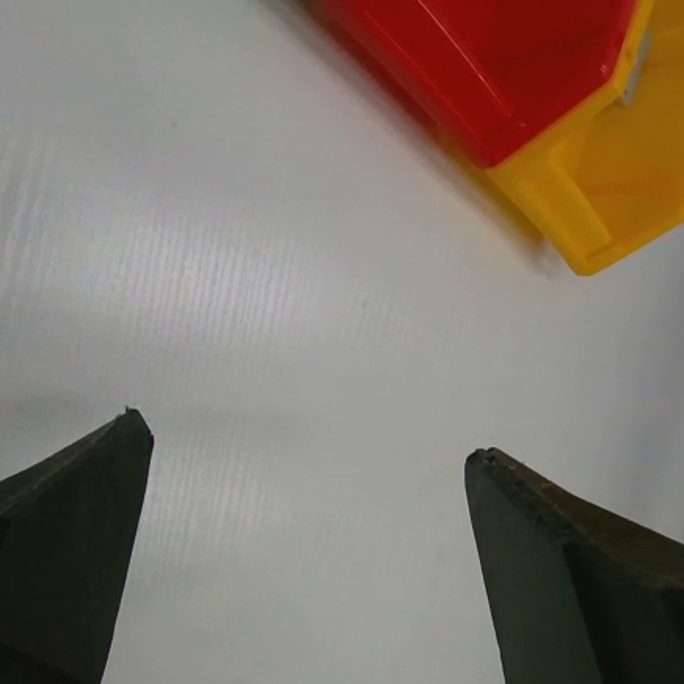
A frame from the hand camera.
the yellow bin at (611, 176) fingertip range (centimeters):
32.9
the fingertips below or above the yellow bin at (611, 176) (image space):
below
